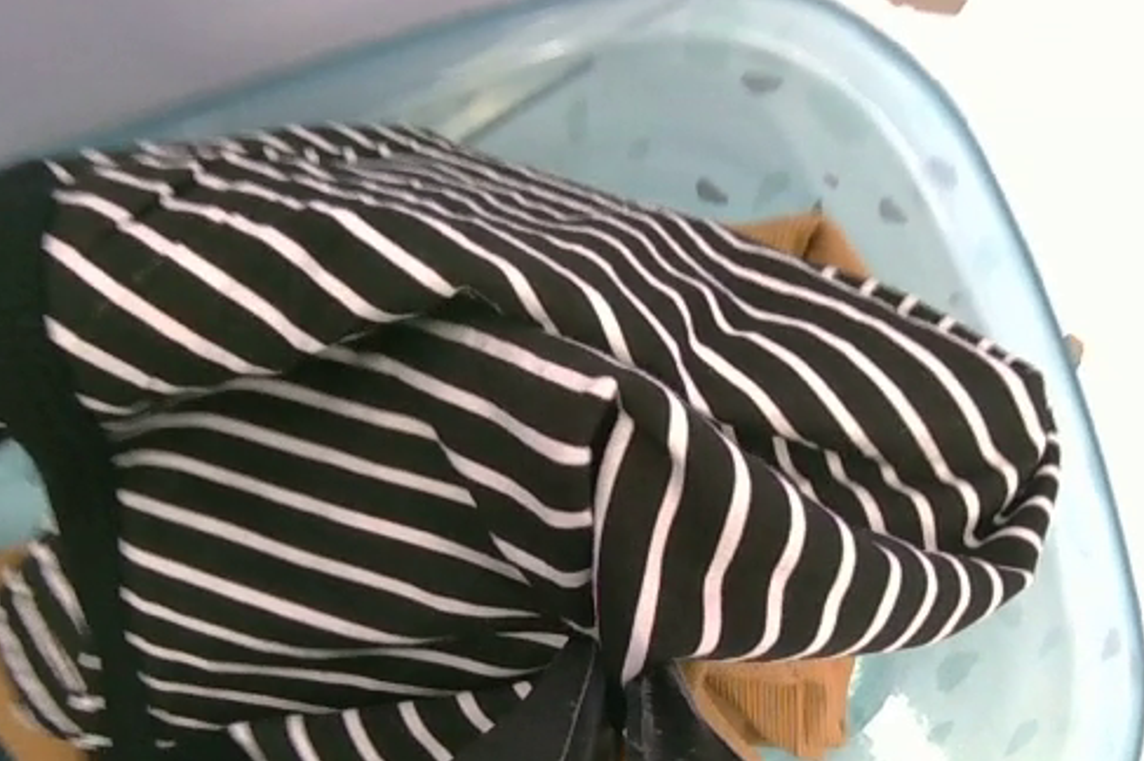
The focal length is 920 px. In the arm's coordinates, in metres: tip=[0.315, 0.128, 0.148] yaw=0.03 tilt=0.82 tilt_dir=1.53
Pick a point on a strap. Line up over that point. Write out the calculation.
Strap: pixel (29, 381)
Spot straight below the gripper: (606, 570)
Offset right in the image ≈ -0.084 m
Offset up in the image ≈ 0.041 m
Image right, in the arm's axes = (cos(yaw), sin(yaw)) = (cos(0.03), sin(0.03)) = (1.000, 0.030)
Image up, in the arm's axes = (-sin(yaw), cos(yaw)) = (-0.030, 1.000)
Move = offset right × image right + offset up × image up = -0.084 × (1.000, 0.030) + 0.041 × (-0.030, 1.000) = (-0.085, 0.038) m
Target = tip + move = (0.315, 0.128) + (-0.085, 0.038) = (0.230, 0.166) m
Distance to move = √((-0.085)² + 0.038²) = 0.093 m
Already lined up (within 0.02 m)? 0.093 ≥ 0.02, so no
